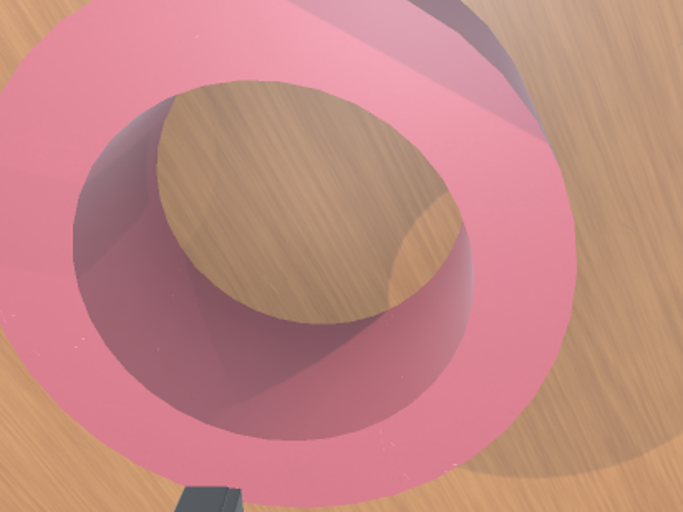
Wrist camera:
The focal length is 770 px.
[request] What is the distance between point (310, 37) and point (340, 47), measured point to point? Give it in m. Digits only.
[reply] 0.005
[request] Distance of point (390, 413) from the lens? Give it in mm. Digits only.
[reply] 158
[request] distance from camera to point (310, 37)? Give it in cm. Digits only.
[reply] 12.6
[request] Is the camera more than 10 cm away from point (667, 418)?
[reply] Yes
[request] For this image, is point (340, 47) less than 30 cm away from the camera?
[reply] Yes
